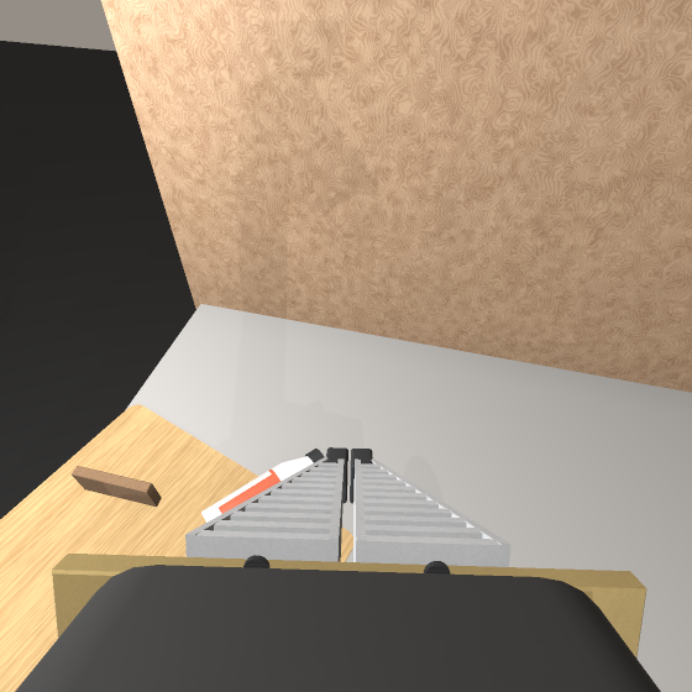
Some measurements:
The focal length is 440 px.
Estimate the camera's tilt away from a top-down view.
43°
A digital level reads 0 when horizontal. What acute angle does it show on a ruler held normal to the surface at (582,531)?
90°
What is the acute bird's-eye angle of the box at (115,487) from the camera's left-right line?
13°
